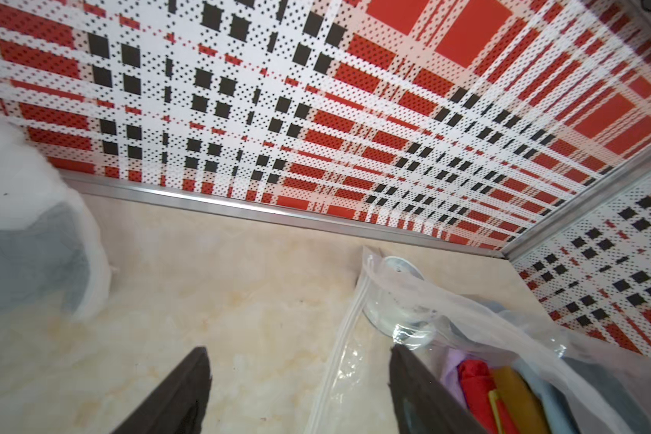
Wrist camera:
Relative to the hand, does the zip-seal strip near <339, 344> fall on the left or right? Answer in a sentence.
To grasp the zip-seal strip near <339, 344>, the jaws have to slide right.
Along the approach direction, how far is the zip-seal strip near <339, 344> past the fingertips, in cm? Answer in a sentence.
Counting only the direction the gripper points, the zip-seal strip near <339, 344> is ahead of the jaw tips by 18.0 centimetres.
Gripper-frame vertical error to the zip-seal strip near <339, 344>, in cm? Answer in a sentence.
The up/down move of the end effector in its own frame that lines it up with the zip-seal strip near <339, 344> is 22.5 centimetres down.
